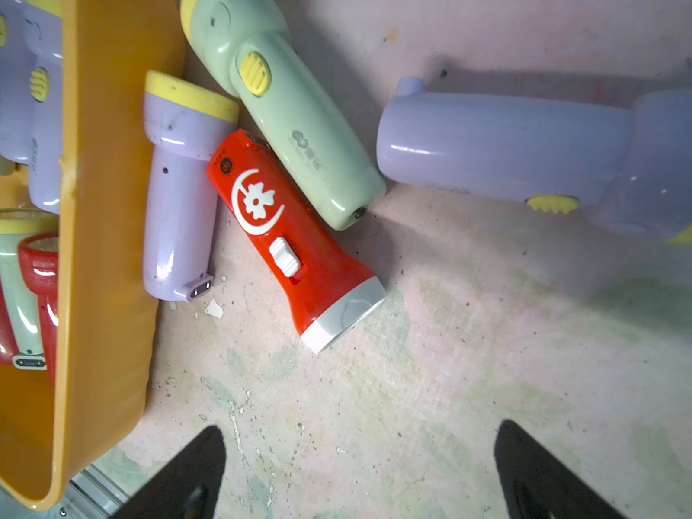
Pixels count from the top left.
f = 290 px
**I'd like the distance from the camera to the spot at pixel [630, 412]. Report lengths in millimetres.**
Estimated at 134 mm.

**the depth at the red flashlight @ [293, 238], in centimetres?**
It's roughly 14.6 cm from the lens.

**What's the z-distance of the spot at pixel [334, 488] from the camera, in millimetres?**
The spot at pixel [334, 488] sits about 199 mm away.

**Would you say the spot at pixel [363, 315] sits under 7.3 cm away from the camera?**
No

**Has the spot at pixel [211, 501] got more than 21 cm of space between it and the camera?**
No

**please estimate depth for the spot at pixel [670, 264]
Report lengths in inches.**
Depth: 4.8 in.

